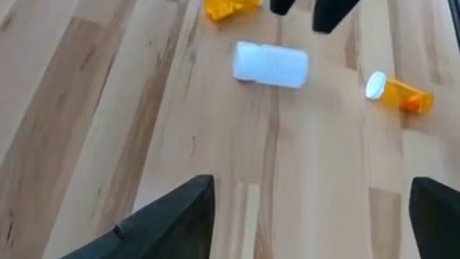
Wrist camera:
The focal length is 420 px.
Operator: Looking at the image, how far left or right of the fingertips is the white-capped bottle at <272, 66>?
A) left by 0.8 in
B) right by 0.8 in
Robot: A
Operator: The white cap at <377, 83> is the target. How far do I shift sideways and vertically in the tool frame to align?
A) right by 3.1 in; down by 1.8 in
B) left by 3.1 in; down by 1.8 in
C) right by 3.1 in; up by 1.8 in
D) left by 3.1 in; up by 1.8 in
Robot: A
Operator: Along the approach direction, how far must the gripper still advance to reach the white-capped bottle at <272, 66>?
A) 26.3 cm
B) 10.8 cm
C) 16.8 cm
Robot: A
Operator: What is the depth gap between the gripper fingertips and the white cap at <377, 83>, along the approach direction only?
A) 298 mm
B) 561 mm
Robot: A
